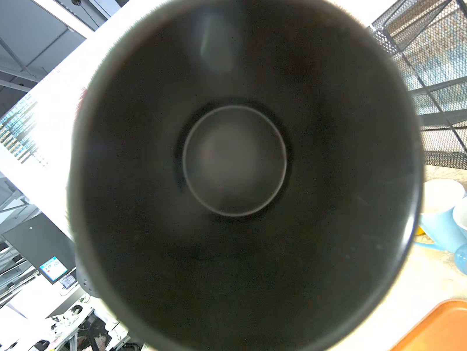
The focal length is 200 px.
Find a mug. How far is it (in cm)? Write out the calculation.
Position in the image: (444, 192)
Endpoints: (440, 250), (451, 179)
Apparent span = sqrt((451 - 440)^2 + (250 - 179)^2) = 72 px
Actual span: about 11.9 cm
Depth = focal length * actual span / apparent span = 200 * 11.9 / 72 = 33.1 cm
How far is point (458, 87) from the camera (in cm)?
42.4
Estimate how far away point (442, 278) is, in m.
0.336
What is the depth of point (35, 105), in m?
0.636
